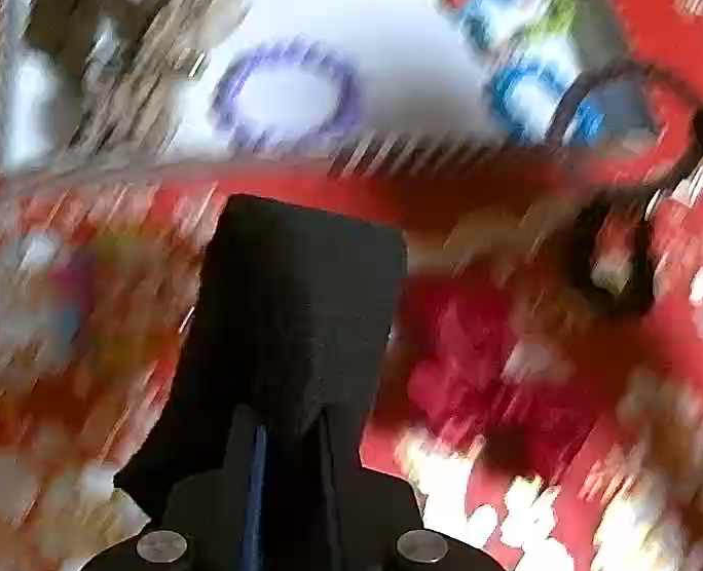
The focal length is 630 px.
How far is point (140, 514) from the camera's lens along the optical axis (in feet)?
0.760

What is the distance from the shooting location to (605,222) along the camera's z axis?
0.324m

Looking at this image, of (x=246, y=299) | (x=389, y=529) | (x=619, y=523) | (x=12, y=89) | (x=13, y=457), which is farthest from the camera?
(x=619, y=523)

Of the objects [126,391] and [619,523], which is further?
[619,523]

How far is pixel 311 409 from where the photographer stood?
0.114m

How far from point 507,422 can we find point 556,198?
0.127 m

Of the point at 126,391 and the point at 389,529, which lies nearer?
the point at 389,529

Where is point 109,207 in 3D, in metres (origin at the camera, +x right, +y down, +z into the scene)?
(-0.106, -0.034, 0.263)

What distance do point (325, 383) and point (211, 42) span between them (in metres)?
0.231

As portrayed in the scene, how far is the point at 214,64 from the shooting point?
0.292m

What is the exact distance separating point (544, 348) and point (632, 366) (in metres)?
0.056

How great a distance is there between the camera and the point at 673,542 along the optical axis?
0.934ft

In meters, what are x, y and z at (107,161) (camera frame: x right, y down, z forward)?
(-0.097, -0.049, 0.235)

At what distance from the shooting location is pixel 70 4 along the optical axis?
10.14 inches

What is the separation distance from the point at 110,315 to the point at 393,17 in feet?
0.712

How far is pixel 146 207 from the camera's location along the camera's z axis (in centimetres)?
26.7

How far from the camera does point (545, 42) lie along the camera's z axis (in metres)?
0.351

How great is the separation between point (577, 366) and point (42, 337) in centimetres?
24.7

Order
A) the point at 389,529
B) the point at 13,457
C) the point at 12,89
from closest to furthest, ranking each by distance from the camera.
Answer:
the point at 389,529
the point at 13,457
the point at 12,89

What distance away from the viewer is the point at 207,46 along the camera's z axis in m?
0.291

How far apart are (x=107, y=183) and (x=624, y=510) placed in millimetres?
290

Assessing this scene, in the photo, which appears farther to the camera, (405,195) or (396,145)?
(405,195)

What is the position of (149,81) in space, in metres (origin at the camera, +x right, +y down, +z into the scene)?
(-0.088, -0.090, 0.259)
